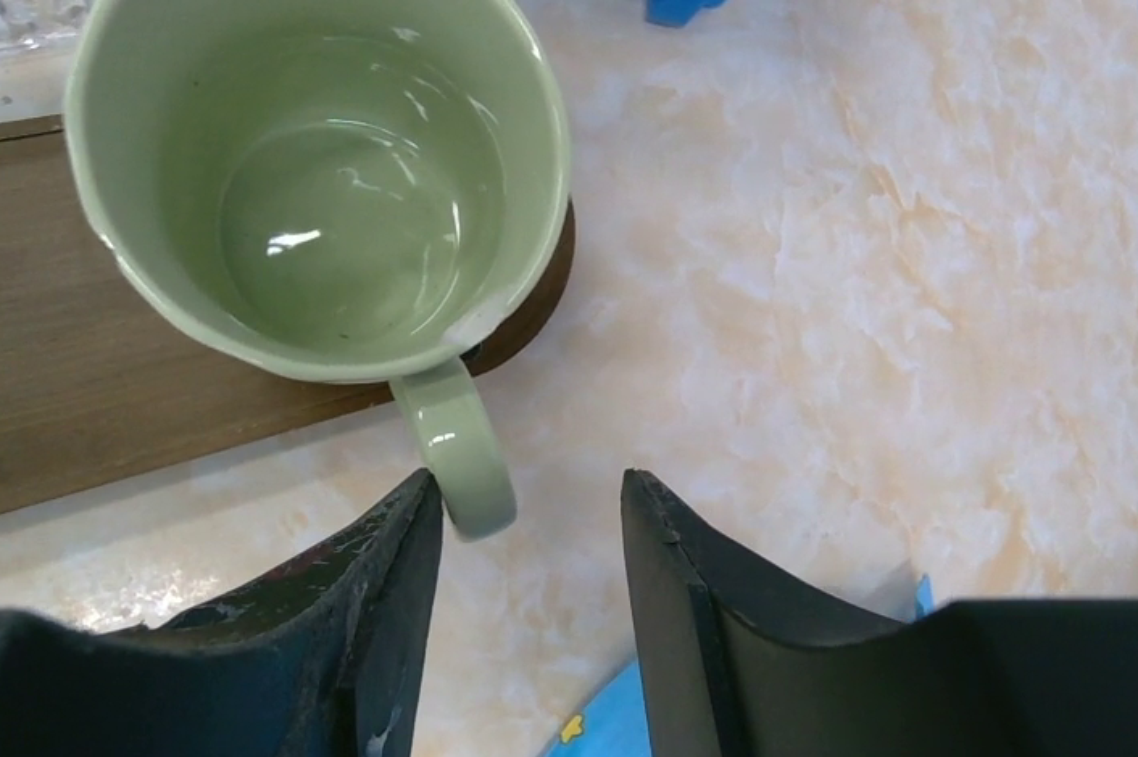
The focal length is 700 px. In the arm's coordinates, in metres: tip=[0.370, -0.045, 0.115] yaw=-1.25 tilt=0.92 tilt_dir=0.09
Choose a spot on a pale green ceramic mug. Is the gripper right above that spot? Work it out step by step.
Pale green ceramic mug: at (323, 153)
Spot straight below the gripper: (454, 454)
Gap right in the image ≈ -0.044 m
Gap up in the image ≈ 0.082 m
Image right, in the arm's axes = (cos(yaw), sin(yaw)) = (cos(-1.25), sin(-1.25)) = (0.315, -0.949)
Image up, in the arm's axes = (-sin(yaw), cos(yaw)) = (0.949, 0.315)
Move = gap right × image right + gap up × image up = -0.044 × (0.315, -0.949) + 0.082 × (0.949, 0.315) = (0.064, 0.068) m
Goal = tip + move = (0.370, -0.045) + (0.064, 0.068) = (0.434, 0.023) m
Distance to move = √(0.064² + 0.068²) = 0.093 m
Lined up (within 0.02 m)? 0.093 ≥ 0.02, so no
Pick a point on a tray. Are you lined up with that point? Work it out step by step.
Tray: at (47, 393)
Spot straight below the gripper: (454, 454)
Gap right in the image ≈ -0.117 m
Gap up in the image ≈ 0.020 m
Image right, in the arm's axes = (cos(yaw), sin(yaw)) = (cos(-1.25), sin(-1.25)) = (0.315, -0.949)
Image up, in the arm's axes = (-sin(yaw), cos(yaw)) = (0.949, 0.315)
Move = gap right × image right + gap up × image up = -0.117 × (0.315, -0.949) + 0.020 × (0.949, 0.315) = (-0.018, 0.117) m
Goal = tip + move = (0.370, -0.045) + (-0.018, 0.117) = (0.352, 0.072) m
Distance to move = √((-0.018)² + 0.117²) = 0.118 m
Lined up (within 0.02 m)? 0.118 ≥ 0.02, so no
